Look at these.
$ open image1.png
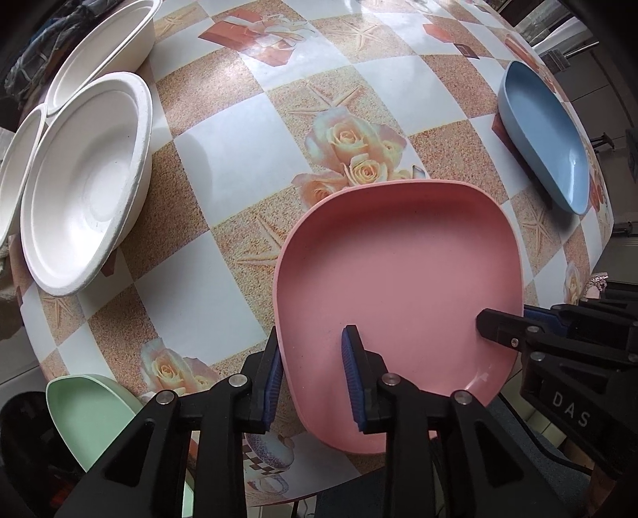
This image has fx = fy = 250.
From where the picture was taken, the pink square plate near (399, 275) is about 13.6 centimeters away.
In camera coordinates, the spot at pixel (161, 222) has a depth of 13.9 centimeters.
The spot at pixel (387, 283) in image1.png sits 13.6 centimeters from the camera.
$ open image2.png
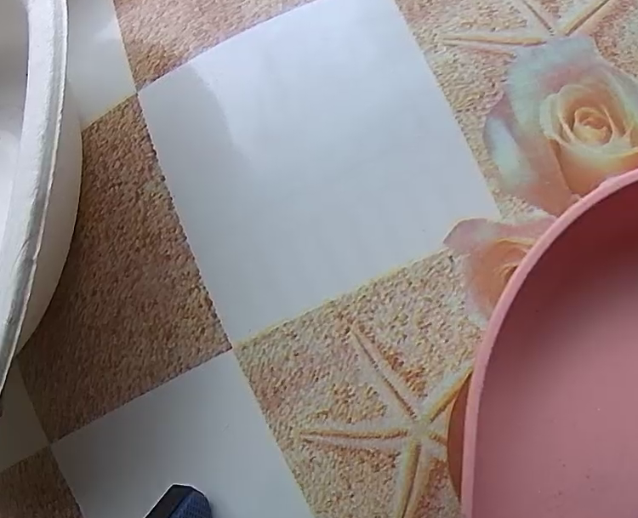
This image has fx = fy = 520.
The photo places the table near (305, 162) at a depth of 12.9 centimeters.
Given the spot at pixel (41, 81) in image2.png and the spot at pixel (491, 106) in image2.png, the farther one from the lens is the spot at pixel (491, 106) in image2.png.
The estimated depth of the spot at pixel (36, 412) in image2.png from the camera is 14.1 centimeters.
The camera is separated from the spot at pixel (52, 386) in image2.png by 14.0 centimeters.
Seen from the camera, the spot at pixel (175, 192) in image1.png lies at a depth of 13.8 centimeters.
